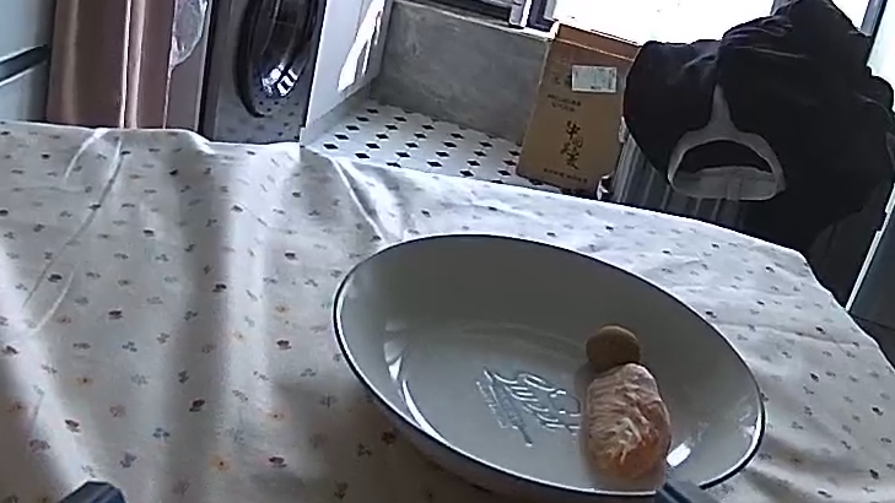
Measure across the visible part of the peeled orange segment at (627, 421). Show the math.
Actual size ≈ 3.9 cm
Opposite edges: (583, 421), (669, 421)
Apparent size = 669 - 583 = 86 px
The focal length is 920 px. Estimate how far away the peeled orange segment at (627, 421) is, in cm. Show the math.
Depth = focal length × actual size / apparent size = 920 × 3.9 / 86 = 41.7 cm
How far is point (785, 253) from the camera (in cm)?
67.9
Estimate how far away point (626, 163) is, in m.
1.45
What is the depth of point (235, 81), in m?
1.89
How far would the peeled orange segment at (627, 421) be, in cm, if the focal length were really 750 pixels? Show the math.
Depth = focal length × actual size / apparent size = 750 × 3.9 / 86 = 34.0 cm
